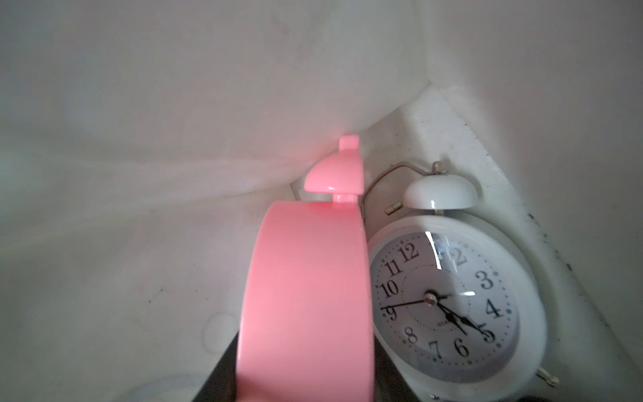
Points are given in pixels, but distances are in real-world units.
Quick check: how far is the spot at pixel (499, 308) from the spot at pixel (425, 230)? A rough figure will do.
Approx. 51 mm
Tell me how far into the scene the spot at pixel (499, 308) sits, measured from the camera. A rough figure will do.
Approx. 118 mm
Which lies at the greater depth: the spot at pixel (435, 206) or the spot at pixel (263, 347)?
The spot at pixel (435, 206)
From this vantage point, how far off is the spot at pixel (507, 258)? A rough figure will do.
Approx. 112 mm
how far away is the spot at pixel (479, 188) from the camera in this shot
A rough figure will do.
Approx. 131 mm
